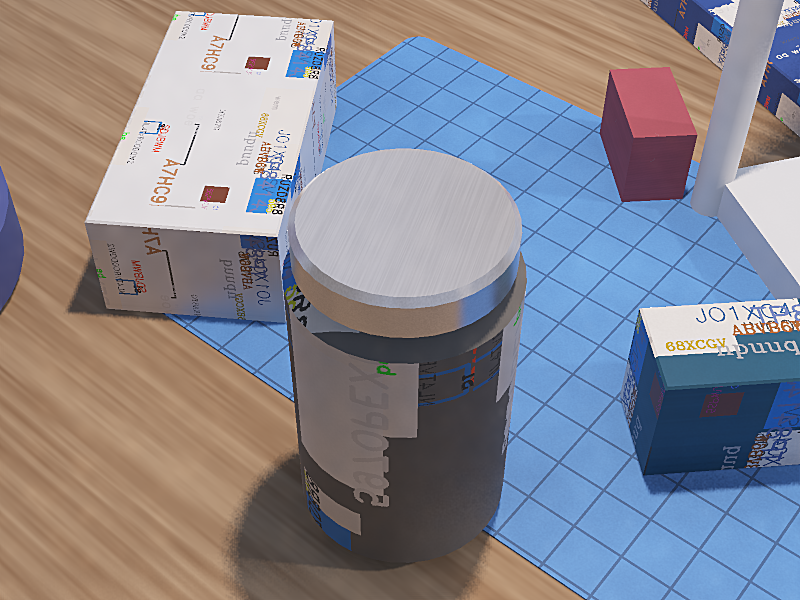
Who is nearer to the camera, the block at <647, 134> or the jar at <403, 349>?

the jar

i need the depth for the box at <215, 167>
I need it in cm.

around 44.3 cm

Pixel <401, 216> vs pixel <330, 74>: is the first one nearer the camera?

yep

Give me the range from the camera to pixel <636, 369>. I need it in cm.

around 40.1 cm

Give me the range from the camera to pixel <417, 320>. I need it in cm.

around 29.4 cm

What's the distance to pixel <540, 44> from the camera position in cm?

around 58.6 cm

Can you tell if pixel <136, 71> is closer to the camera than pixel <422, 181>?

nope

